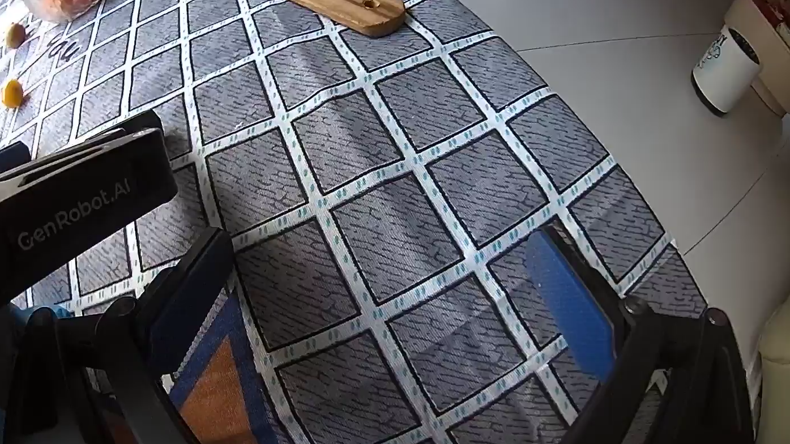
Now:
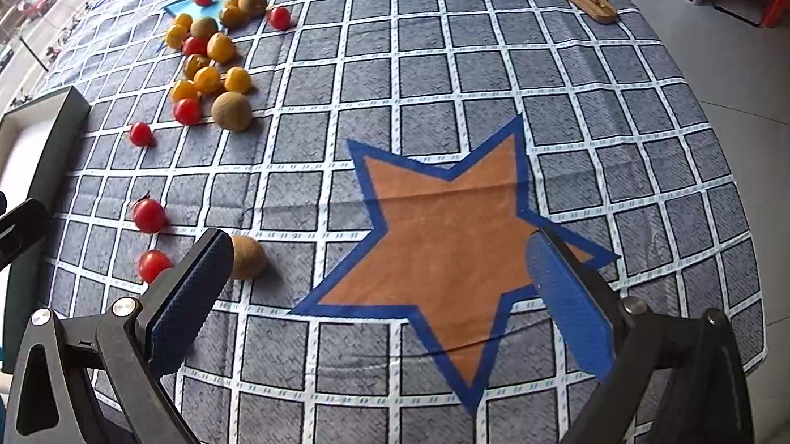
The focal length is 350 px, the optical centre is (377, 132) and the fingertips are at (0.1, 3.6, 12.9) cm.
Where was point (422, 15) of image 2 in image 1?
[100, 129]
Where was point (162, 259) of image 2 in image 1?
out of view
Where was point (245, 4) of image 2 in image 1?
out of view
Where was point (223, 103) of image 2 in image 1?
out of view
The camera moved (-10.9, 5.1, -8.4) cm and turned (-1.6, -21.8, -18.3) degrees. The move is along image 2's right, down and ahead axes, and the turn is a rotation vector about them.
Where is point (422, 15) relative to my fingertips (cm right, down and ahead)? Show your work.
Same point in image 1: (100, 129)
Lens distortion: too large to triangulate
Estimated depth ≈ 26.3 cm
Right of the camera ≈ 3.5 cm
Down from the camera ≈ -9.3 cm
From the fingertips = (right, down, depth) - fingertips = (3.5, -9.3, 26.3) - (0.1, 3.6, 12.9) = (3.4, -12.9, 13.4) cm
Is that point where the fingertips would close? no
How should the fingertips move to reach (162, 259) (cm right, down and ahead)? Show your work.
Same point in image 1: out of view, so can't triangulate
Estimated depth ≈ 16.2 cm
Right of the camera ≈ -12.3 cm
Down from the camera ≈ 7.2 cm
From the fingertips = (right, down, depth) - fingertips = (-12.3, 7.2, 16.2) - (0.1, 3.6, 12.9) = (-12.4, 3.6, 3.3) cm
Is that point where the fingertips would close? no
